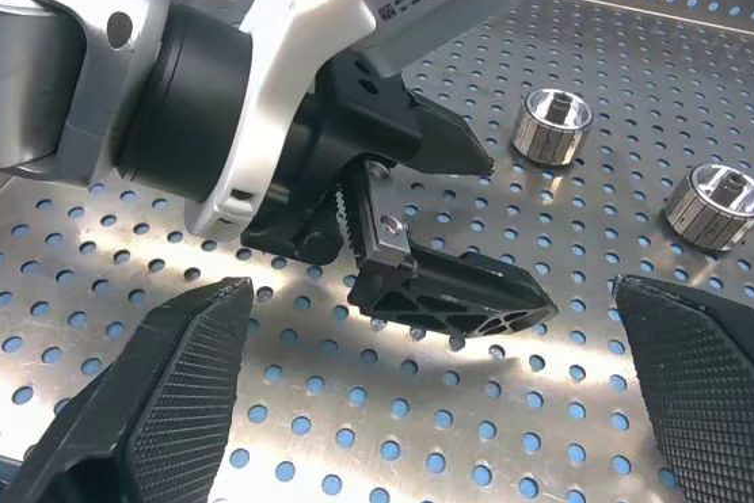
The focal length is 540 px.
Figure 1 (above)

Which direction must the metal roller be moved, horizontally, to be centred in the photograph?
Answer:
left
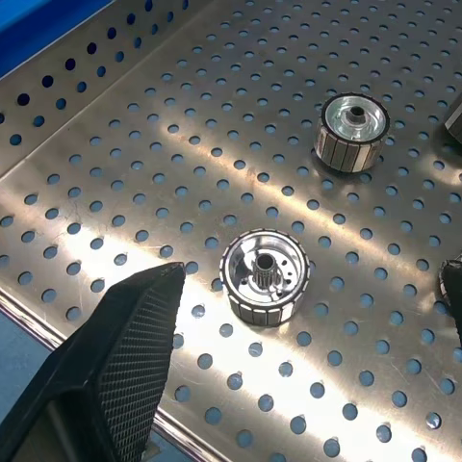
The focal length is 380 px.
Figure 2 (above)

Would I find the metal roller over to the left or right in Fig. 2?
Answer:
right
